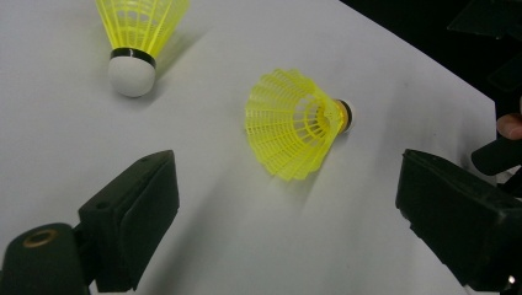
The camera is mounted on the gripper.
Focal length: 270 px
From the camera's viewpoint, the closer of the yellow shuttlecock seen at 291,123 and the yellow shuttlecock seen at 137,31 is the yellow shuttlecock seen at 137,31.
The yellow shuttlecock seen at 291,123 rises 48 mm from the table.
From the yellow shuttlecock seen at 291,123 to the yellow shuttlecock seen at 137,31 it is 114 mm.
